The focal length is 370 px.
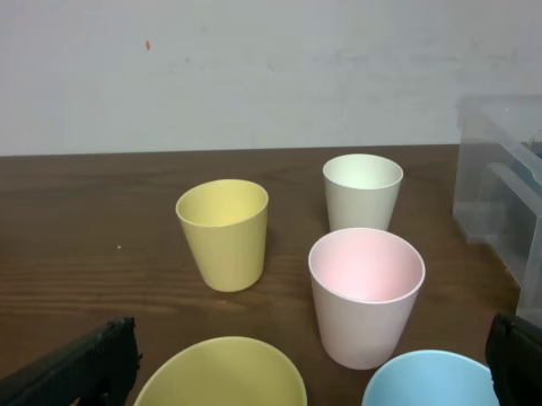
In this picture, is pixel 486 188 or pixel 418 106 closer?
pixel 486 188

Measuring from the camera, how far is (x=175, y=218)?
18.17 inches

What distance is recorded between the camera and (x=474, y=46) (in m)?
0.51

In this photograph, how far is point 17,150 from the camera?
65.2 centimetres

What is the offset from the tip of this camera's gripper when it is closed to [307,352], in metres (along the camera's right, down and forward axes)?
(0.021, 0.083, 0.189)

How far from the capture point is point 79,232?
44.9cm

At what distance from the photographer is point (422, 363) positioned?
0.18 m

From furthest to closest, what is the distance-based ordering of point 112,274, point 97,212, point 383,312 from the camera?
point 97,212
point 112,274
point 383,312

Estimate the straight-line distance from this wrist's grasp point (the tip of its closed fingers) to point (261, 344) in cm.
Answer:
10.4

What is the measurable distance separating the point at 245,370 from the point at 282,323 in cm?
11.4

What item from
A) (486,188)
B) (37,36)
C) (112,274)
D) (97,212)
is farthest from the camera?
(37,36)

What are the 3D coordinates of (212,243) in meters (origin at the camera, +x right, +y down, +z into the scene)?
(-0.046, 0.032, 0.302)

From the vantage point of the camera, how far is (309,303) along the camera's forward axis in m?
0.33

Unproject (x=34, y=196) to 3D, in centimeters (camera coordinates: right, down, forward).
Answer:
(-32.4, -0.8, 53.3)

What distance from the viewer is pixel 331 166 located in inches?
14.69

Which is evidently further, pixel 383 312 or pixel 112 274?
pixel 112 274

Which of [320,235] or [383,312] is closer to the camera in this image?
[383,312]

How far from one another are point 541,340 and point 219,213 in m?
0.31

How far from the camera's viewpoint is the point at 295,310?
0.32 meters

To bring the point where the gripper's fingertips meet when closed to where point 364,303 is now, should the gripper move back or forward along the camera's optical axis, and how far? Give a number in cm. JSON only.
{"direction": "forward", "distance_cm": 11.6}

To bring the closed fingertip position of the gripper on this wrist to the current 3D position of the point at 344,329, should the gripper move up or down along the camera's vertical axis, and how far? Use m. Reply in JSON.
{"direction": "down", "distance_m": 0.049}

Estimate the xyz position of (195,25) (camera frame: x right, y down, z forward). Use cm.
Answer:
(-10.4, -25.0, 52.4)

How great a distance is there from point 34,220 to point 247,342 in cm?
40.2

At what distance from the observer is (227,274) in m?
0.33

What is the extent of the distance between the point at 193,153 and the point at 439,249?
0.42 meters

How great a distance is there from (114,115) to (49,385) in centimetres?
60.3

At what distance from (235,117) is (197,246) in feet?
1.10
